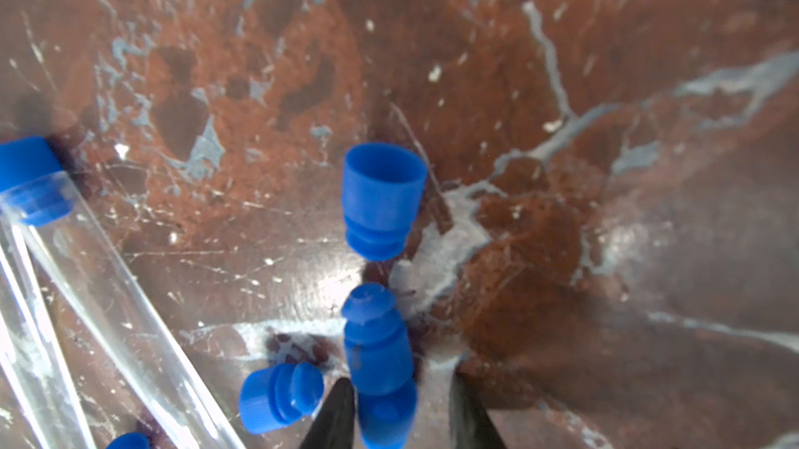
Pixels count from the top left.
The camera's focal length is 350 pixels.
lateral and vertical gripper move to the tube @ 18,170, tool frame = 9.7 centimetres to the left / 5.2 centimetres up
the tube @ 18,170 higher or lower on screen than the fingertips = higher
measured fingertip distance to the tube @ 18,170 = 11.2 centimetres
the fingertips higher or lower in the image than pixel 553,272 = lower
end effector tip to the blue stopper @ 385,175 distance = 6.2 centimetres
